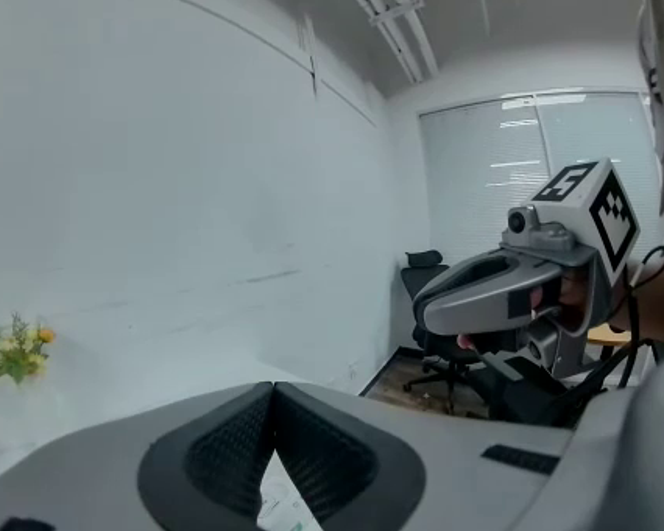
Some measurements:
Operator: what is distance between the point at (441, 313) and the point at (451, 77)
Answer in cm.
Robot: 265.5 centimeters
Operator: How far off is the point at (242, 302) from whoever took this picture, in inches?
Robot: 28.8 inches
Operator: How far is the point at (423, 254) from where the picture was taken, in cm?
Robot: 197.0 centimeters
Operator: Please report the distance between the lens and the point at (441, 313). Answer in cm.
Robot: 15.3 centimeters
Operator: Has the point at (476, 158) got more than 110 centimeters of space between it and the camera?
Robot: Yes
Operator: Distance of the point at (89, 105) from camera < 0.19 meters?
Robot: No
